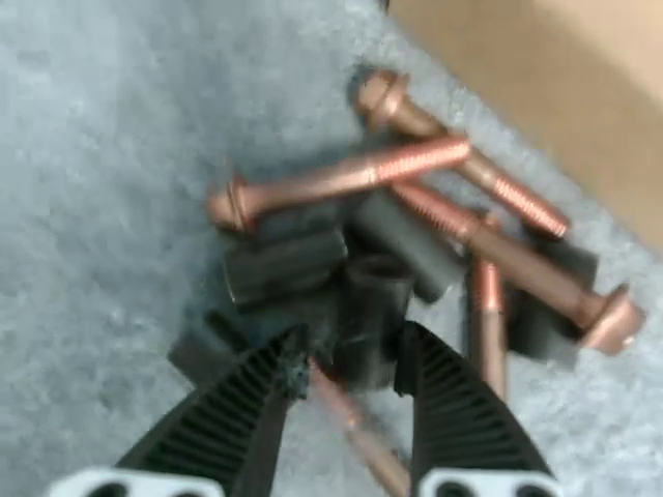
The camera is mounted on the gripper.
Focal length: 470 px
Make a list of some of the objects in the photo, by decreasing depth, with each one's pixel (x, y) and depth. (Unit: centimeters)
- copper flange bolt: [383, 98], 13.4 cm
- copper flange bolt: [488, 340], 13.0 cm
- copper flange bolt: [237, 208], 12.8 cm
- brown cardboard box: [582, 80], 11.4 cm
- copper flange bolt: [608, 324], 10.9 cm

